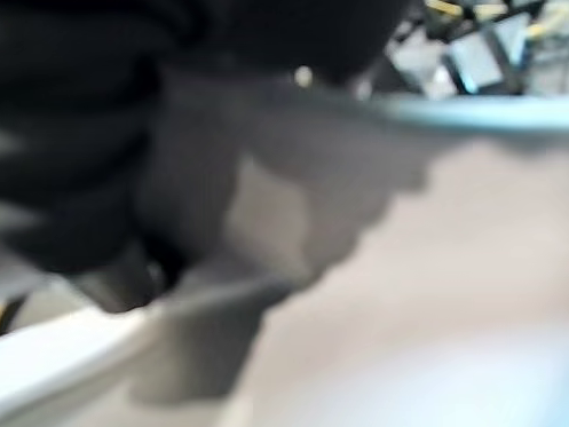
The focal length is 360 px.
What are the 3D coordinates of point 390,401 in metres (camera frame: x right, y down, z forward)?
(0.026, 0.047, 0.091)

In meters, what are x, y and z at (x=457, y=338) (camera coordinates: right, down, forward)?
(0.045, 0.033, 0.101)

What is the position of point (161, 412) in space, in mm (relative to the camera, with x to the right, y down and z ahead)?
(-33, 54, 91)

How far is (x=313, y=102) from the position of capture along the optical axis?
0.298 ft

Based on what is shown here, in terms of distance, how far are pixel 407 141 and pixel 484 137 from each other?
0.71 inches

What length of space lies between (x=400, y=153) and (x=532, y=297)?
0.167 ft

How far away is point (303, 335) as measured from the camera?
10.4cm

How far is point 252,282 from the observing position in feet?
0.357

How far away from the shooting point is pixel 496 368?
0.095 meters

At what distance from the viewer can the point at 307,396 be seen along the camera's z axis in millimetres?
92

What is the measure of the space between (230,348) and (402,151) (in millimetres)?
71

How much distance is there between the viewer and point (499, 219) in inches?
4.04

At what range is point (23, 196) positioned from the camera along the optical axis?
54 mm

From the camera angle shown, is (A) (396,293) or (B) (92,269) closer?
(B) (92,269)

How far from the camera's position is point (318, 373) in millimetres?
96

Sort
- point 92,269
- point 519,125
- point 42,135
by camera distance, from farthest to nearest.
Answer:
point 519,125 → point 92,269 → point 42,135

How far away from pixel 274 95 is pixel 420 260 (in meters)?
0.059

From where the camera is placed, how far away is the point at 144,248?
99 mm

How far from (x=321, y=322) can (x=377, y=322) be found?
0.61 inches

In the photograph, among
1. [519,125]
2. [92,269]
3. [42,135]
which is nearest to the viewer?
[42,135]

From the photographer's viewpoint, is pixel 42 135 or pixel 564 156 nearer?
pixel 42 135

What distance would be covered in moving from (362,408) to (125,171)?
7.9 cm

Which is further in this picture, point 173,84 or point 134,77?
point 173,84
